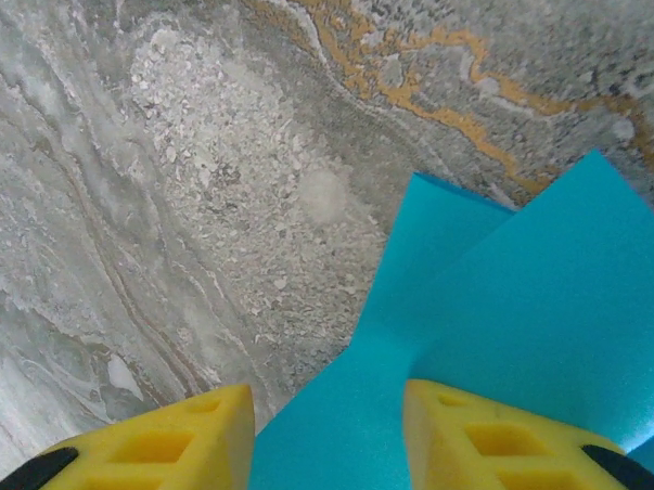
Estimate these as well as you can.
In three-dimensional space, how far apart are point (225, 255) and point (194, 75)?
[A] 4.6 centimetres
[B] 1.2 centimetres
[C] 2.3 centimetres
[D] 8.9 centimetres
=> [A] 4.6 centimetres
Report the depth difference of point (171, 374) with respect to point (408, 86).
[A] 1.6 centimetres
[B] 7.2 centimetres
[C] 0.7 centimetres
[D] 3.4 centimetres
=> [B] 7.2 centimetres
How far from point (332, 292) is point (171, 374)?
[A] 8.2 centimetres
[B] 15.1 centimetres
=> [A] 8.2 centimetres
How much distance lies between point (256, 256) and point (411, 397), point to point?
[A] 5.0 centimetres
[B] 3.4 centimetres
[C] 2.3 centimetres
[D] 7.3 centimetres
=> [A] 5.0 centimetres
